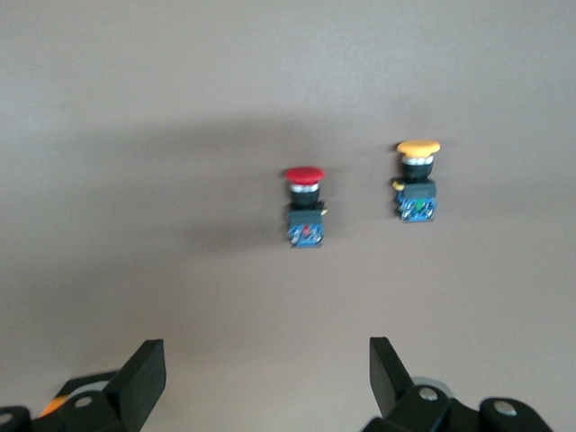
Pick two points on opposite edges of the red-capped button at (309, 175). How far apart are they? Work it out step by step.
Physical span: about 3.7 cm
Endpoints: (285, 175), (323, 175)
Apparent span = 323 - 285 = 38 px
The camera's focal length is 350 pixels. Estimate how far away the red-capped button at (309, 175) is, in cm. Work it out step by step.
Depth = focal length * physical span / apparent span = 350 * 3.7 / 38 = 34.1 cm
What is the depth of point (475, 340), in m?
0.43
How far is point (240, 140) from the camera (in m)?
0.35
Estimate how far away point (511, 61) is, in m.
0.33
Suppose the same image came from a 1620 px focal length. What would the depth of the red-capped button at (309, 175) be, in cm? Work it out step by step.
Depth = focal length * physical span / apparent span = 1620 * 3.7 / 38 = 157.7 cm
